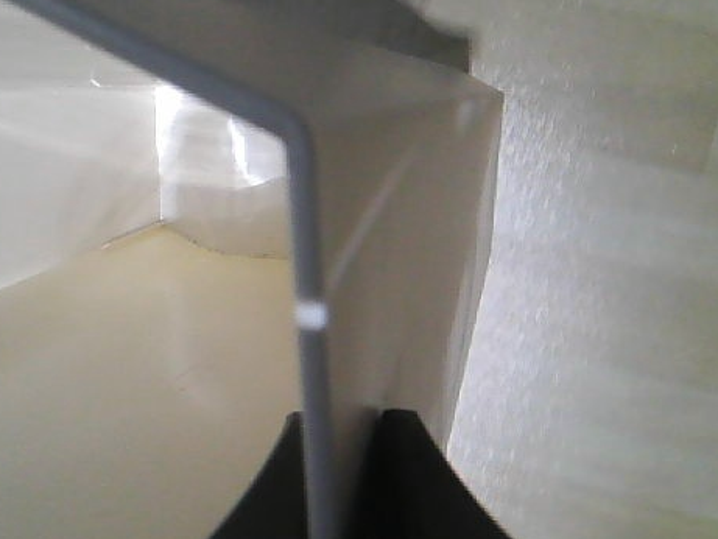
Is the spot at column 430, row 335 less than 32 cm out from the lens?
Yep
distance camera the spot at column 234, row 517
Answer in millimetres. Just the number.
84
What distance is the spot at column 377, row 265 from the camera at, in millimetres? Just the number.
85
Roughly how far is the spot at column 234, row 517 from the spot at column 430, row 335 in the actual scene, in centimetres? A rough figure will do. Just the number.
12
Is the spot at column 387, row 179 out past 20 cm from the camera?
Nope
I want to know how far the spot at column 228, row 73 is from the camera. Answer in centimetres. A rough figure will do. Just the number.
8
